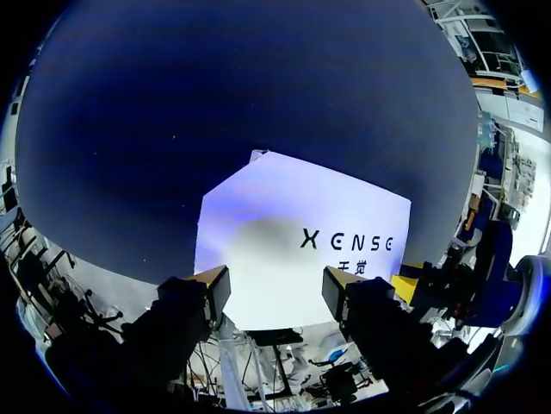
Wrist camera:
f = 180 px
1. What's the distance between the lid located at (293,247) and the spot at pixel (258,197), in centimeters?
4.8 centimeters
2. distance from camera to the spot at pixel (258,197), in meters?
0.132 meters
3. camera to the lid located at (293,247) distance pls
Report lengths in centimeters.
14.2 centimeters
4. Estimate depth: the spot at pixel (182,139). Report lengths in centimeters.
14.1 centimeters
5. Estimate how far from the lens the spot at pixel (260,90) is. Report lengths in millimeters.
144 millimeters
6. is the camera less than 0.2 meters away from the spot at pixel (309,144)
yes
